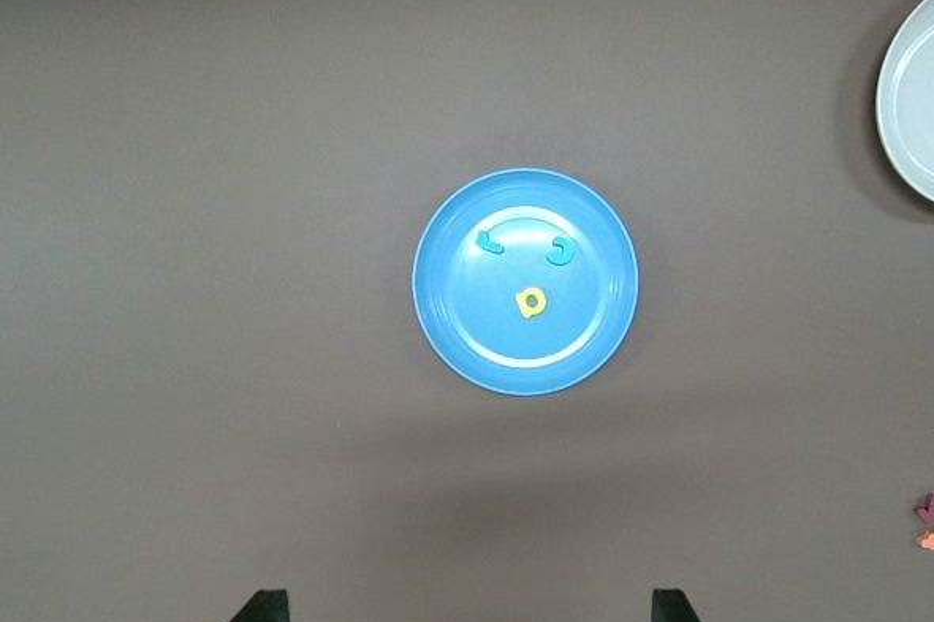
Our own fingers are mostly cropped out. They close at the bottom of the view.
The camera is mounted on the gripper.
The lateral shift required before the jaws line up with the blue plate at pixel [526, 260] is 1 in to the right.
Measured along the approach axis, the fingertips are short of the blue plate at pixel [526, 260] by 16 in.
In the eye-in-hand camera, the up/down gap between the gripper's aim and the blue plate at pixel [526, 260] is 5 in up.
